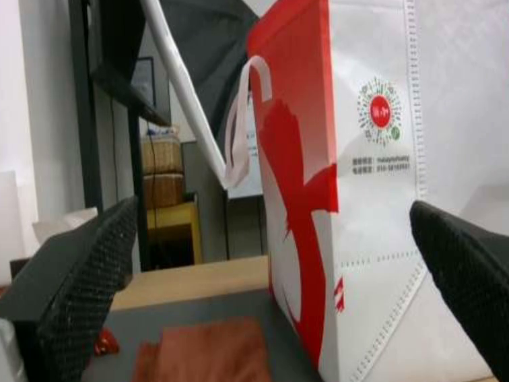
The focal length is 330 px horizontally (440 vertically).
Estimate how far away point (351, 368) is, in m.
0.293
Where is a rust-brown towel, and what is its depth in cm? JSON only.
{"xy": [207, 369], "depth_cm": 34.2}
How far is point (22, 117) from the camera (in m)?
0.833
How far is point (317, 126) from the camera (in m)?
0.293
